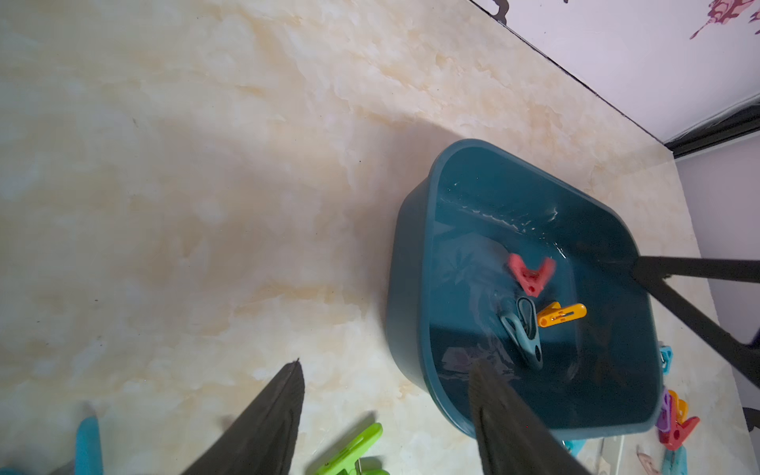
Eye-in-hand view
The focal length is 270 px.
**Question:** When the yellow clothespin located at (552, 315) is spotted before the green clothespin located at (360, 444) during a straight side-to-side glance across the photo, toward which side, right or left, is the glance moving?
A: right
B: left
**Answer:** B: left

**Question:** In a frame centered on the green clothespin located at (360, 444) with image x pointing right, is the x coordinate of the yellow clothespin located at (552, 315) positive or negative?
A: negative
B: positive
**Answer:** B: positive

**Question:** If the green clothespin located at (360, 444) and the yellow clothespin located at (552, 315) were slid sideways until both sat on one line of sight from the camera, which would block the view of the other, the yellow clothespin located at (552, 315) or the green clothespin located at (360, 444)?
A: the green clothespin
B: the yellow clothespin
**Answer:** A: the green clothespin

